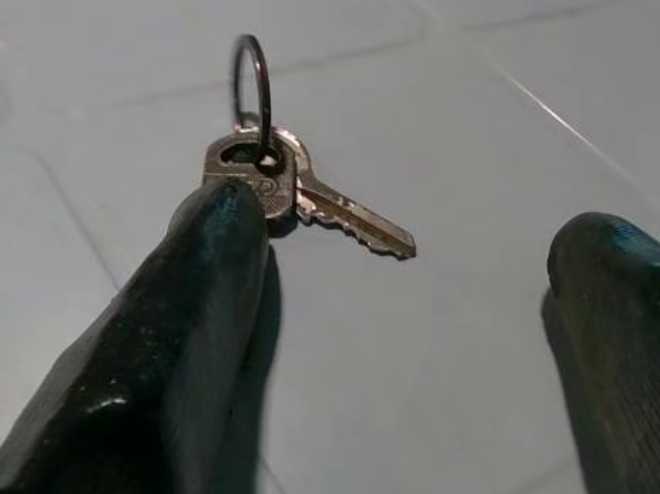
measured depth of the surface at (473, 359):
4.1 inches
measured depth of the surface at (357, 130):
5.3 inches
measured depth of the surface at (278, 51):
5.8 inches
